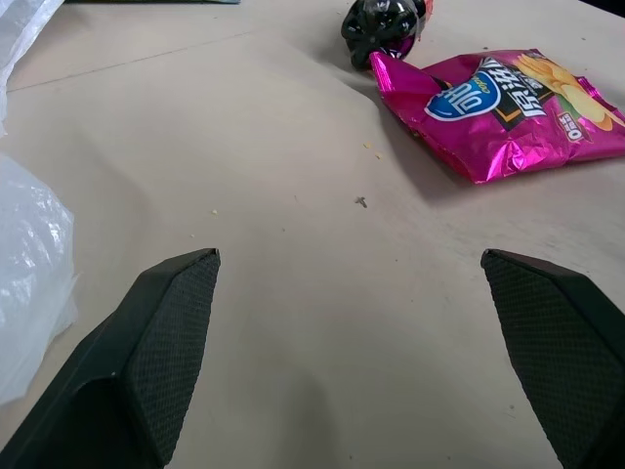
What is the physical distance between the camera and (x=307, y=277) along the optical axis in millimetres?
164

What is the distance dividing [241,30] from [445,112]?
0.191 metres

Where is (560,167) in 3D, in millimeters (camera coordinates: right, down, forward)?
(158, -44, 242)

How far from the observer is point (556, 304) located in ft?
0.236

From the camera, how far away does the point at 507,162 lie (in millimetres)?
214

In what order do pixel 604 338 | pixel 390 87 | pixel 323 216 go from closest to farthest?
pixel 604 338 < pixel 323 216 < pixel 390 87

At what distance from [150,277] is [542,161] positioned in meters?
0.229

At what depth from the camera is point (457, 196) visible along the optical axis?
0.213 meters

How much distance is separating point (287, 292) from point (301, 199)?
0.193 ft

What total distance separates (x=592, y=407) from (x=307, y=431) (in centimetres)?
8.3

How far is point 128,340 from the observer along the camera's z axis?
0.060 metres

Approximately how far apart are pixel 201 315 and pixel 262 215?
101 millimetres

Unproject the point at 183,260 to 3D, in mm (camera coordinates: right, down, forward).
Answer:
(-29, 5, 86)

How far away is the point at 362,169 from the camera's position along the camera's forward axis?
219 millimetres

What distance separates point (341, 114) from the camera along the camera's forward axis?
25.3 cm

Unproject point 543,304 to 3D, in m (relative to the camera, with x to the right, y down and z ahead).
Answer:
(0.046, 0.014, 0.076)

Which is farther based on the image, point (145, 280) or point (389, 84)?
point (389, 84)

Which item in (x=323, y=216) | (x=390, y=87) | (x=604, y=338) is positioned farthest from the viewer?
(x=390, y=87)

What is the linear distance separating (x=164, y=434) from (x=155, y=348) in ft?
0.053

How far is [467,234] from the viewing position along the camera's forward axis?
0.196 metres

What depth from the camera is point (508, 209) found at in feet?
0.690

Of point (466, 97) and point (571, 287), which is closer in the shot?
point (571, 287)
